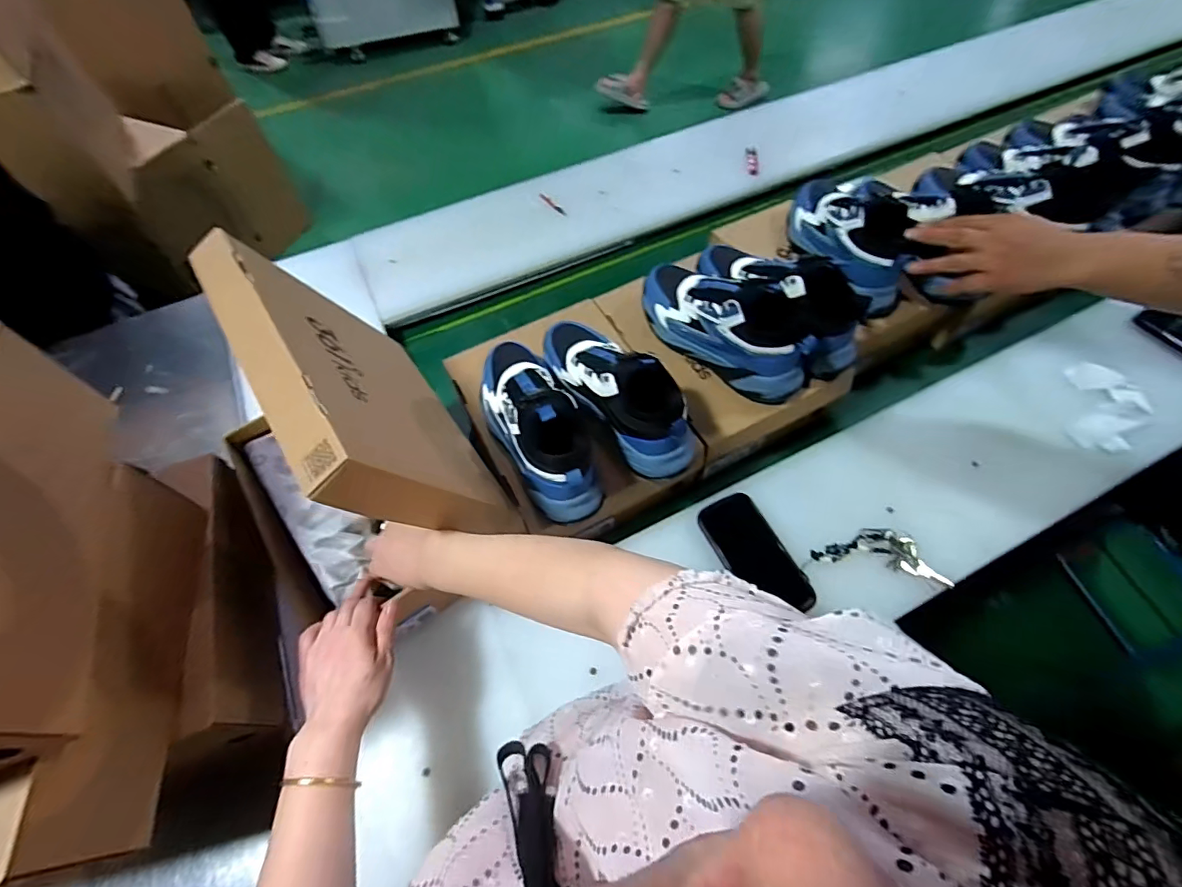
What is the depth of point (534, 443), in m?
0.554
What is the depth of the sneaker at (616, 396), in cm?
63.1
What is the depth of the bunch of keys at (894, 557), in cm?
66.6
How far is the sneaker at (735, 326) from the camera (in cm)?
68.3
